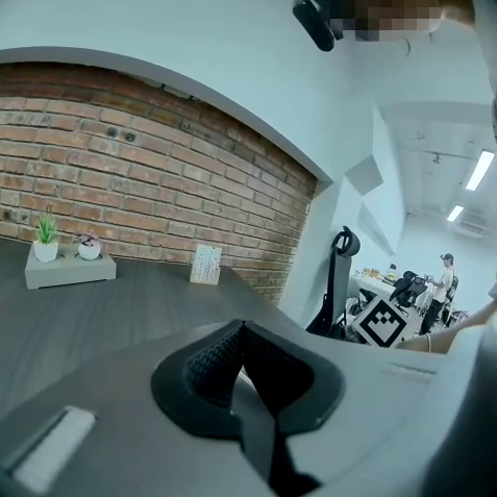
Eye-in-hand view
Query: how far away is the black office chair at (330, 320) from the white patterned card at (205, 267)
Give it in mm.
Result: 741
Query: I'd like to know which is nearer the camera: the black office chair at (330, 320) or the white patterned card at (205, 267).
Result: white patterned card
